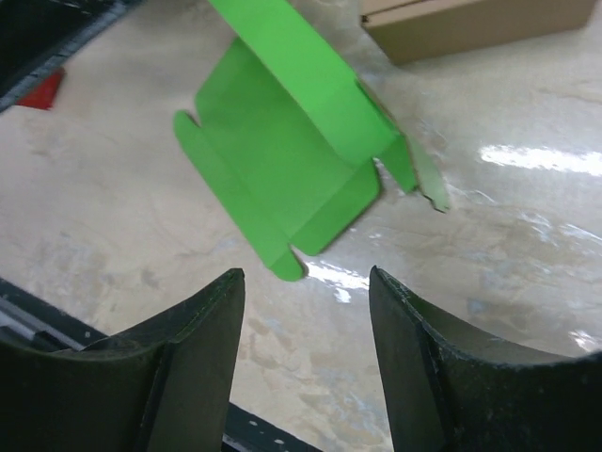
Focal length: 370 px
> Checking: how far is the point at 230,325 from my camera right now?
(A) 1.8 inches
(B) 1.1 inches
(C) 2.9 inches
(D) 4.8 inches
(D) 4.8 inches
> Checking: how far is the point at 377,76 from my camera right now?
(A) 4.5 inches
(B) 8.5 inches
(B) 8.5 inches
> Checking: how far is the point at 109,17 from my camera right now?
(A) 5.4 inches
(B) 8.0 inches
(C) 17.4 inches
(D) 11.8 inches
(A) 5.4 inches
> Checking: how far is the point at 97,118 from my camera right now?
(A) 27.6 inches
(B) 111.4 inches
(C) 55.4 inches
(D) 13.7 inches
(D) 13.7 inches
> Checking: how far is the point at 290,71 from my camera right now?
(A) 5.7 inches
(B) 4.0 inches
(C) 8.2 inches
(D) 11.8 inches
(A) 5.7 inches
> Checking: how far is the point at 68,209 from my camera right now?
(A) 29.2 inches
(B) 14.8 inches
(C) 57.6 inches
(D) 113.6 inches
(B) 14.8 inches
